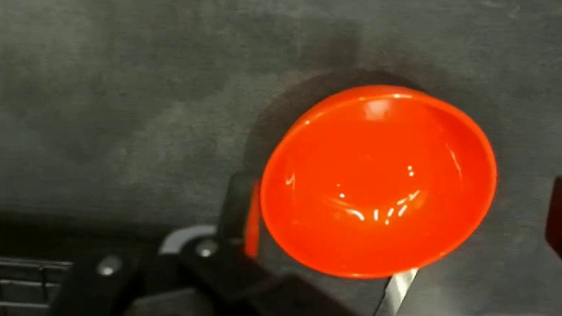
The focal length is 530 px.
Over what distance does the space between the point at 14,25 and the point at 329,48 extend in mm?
176

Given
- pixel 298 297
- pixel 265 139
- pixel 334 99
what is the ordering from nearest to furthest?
1. pixel 298 297
2. pixel 334 99
3. pixel 265 139

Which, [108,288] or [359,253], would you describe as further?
[359,253]

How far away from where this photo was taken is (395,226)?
359mm

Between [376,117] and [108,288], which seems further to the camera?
[376,117]

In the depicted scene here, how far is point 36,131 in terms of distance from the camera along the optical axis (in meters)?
0.338

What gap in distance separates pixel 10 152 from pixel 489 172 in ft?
0.977

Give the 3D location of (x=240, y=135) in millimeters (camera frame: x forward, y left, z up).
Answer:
(344, 26, 15)

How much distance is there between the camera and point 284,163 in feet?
1.065

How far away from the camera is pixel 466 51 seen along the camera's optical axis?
0.316 m

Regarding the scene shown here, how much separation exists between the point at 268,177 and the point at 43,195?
16.1 centimetres

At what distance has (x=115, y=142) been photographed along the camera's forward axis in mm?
344

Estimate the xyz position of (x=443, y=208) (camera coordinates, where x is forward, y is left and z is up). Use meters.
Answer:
(0.349, -0.108, -0.034)

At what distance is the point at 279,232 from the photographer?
33.3cm

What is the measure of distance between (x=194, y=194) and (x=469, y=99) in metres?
0.193

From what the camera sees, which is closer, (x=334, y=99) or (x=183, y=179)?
(x=334, y=99)

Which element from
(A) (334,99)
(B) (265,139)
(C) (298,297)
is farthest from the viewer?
(B) (265,139)

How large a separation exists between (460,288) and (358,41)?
0.230 meters

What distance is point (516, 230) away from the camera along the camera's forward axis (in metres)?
0.393

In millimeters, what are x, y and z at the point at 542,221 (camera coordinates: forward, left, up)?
(389, -194, -47)

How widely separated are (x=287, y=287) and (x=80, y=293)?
0.125 ft

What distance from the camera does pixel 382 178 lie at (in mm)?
351

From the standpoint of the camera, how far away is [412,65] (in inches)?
12.61
